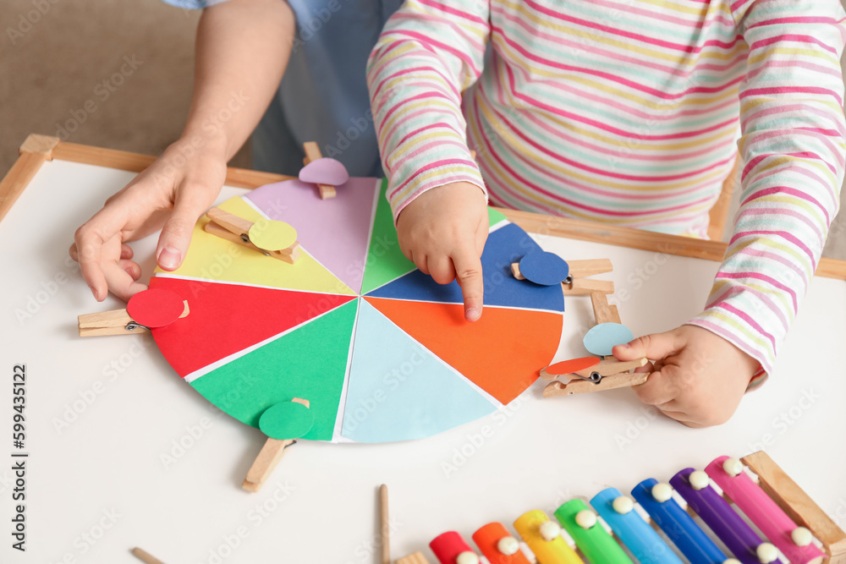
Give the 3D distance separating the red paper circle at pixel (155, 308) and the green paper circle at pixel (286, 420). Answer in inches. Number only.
5.1

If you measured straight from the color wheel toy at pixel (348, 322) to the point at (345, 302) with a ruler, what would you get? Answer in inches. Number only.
0.8

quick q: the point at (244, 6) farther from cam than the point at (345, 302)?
Yes

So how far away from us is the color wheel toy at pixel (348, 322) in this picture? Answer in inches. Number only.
24.0

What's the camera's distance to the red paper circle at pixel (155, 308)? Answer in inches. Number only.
23.6

